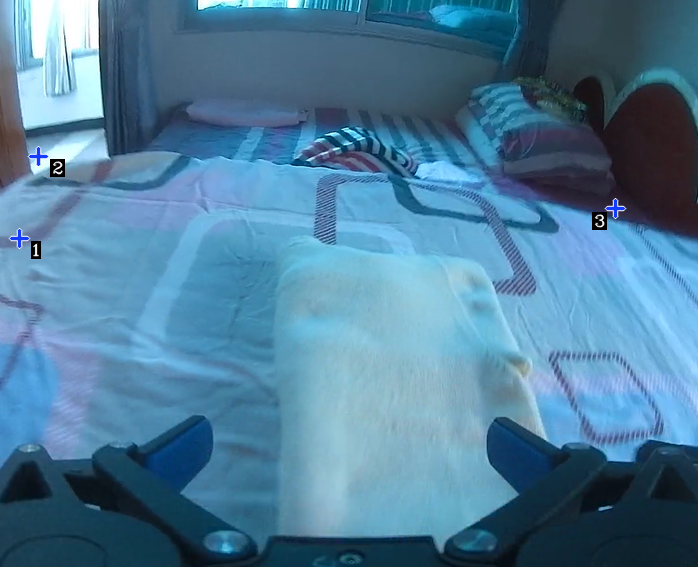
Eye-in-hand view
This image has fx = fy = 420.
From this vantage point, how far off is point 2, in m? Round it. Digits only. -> 2.5
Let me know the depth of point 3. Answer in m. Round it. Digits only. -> 1.4
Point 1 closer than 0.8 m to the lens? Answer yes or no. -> Yes
